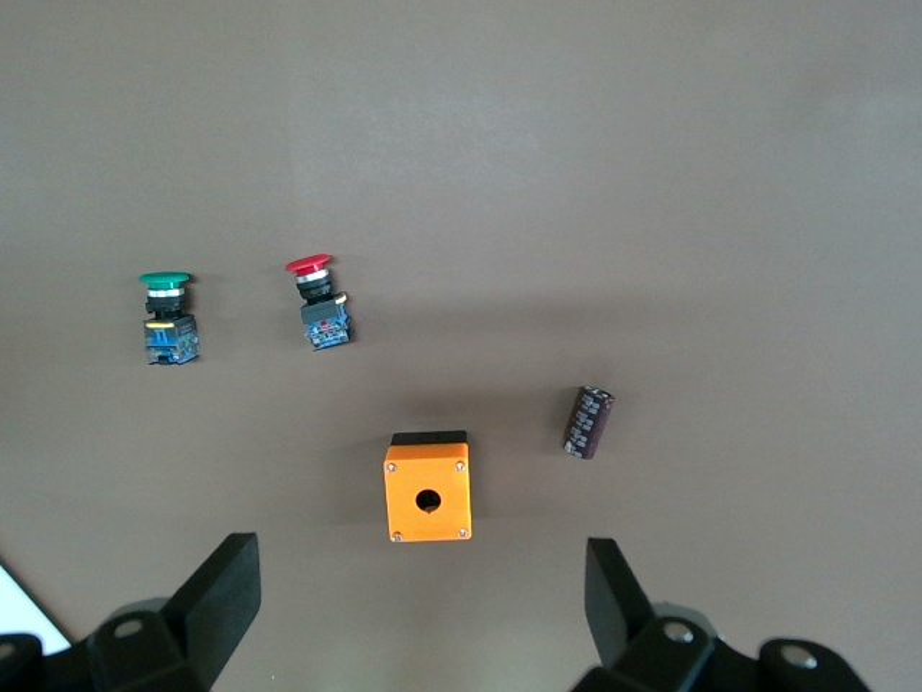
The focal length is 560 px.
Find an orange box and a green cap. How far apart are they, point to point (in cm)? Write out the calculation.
Orange box: at (427, 464), depth: about 47.7 cm
Green cap: at (162, 280), depth: about 46.1 cm
Difference across the image: about 26.9 cm
Depth difference = 47.7 - 46.1 = 1.6 cm
Straight-line distance = sqrt(difference across the image^2 + depth difference^2) = sqrt(26.9^2 + 1.6^2) = 26.9 cm
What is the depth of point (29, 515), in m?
0.548
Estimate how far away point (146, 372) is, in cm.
51.5
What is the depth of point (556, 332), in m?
0.510
